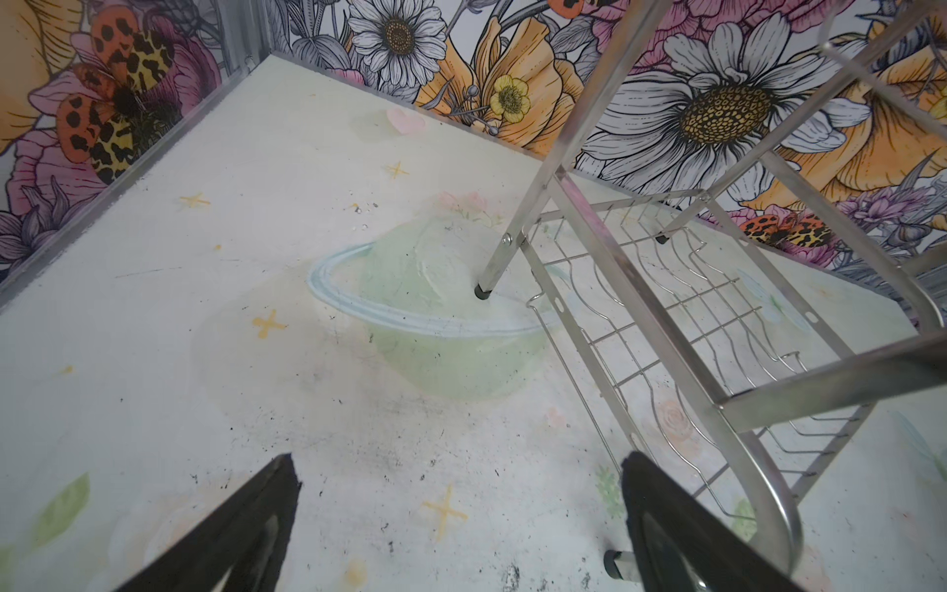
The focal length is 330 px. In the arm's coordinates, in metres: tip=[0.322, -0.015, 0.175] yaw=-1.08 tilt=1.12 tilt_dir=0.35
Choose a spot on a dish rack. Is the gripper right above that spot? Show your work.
Dish rack: pixel (659, 327)
Going straight down, the gripper lands at: (392, 517)
Gap right in the image: about 0.109 m
Gap up in the image: about 0.069 m
Image right, in the arm's axes = (cos(yaw), sin(yaw)) = (cos(-1.08), sin(-1.08)) = (0.471, -0.882)
Image up, in the arm's axes = (-sin(yaw), cos(yaw)) = (0.882, 0.471)
Move = gap right * image right + gap up * image up = 0.109 * (0.471, -0.882) + 0.069 * (0.882, 0.471) = (0.112, -0.064) m
Target = tip + move = (0.322, -0.015) + (0.112, -0.064) = (0.434, -0.079) m
Distance to move = sqrt(0.112^2 + (-0.064)^2) = 0.129 m
Lined up (within 0.02 m)? 0.129 >= 0.02, so no
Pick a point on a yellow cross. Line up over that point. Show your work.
Yellow cross: pixel (445, 508)
Going straight down, the gripper lands at: (392, 517)
Gap right in the image: about 0.035 m
Gap up in the image: about 0.005 m
Image right, in the arm's axes = (cos(yaw), sin(yaw)) = (cos(-1.08), sin(-1.08)) = (0.471, -0.882)
Image up, in the arm's axes = (-sin(yaw), cos(yaw)) = (0.882, 0.471)
Move = gap right * image right + gap up * image up = 0.035 * (0.471, -0.882) + 0.005 * (0.882, 0.471) = (0.021, -0.029) m
Target = tip + move = (0.322, -0.015) + (0.021, -0.029) = (0.343, -0.044) m
Distance to move = sqrt(0.021^2 + (-0.029)^2) = 0.036 m
Lined up to begin with (within 0.02 m)? 0.036 >= 0.02, so no
